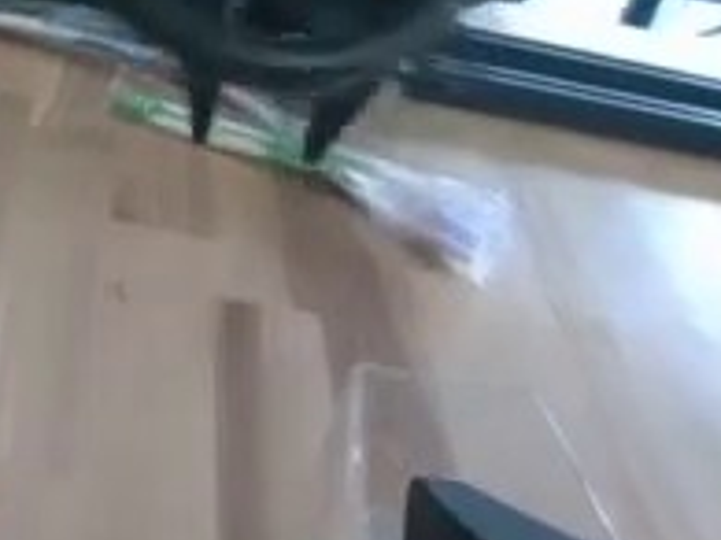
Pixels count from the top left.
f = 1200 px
The point at (415, 94) has a depth from the camera of 27.0 inches.
The depth of the point at (512, 416) is 18.8 inches.
In camera coordinates, the point at (146, 486) has a depth of 15.0 inches.
From the viewpoint of this photo, the point at (75, 390) is 16.0 inches away.
The Euclidean distance from the point at (146, 486) to the point at (415, 94) measures 14.2 inches.
Measured from the camera, the point at (401, 286) is 20.8 inches away.
As for the point at (464, 197) and the point at (116, 245), the farther away is the point at (464, 197).
As the crow flies, the point at (75, 390) to the point at (401, 286) is 6.7 inches.
